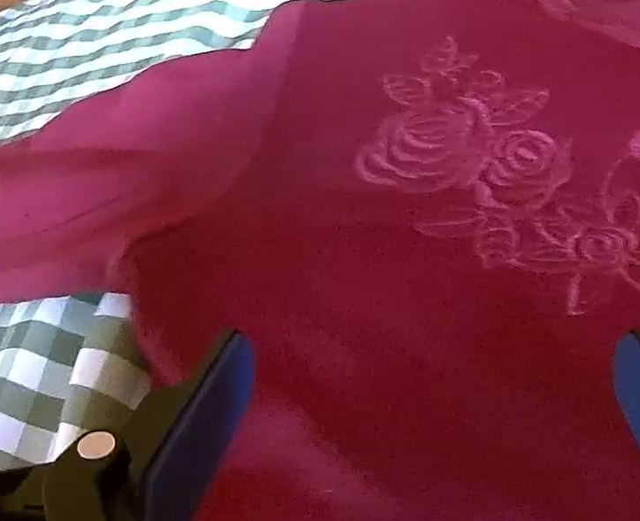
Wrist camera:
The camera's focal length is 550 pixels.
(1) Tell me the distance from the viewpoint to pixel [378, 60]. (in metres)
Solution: 0.229
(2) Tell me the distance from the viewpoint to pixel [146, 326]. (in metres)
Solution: 0.171
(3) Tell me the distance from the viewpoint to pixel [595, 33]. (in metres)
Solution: 0.204
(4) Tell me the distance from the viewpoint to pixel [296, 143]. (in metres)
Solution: 0.213
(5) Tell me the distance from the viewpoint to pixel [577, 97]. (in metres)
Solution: 0.189
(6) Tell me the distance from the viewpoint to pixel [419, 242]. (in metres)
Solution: 0.175
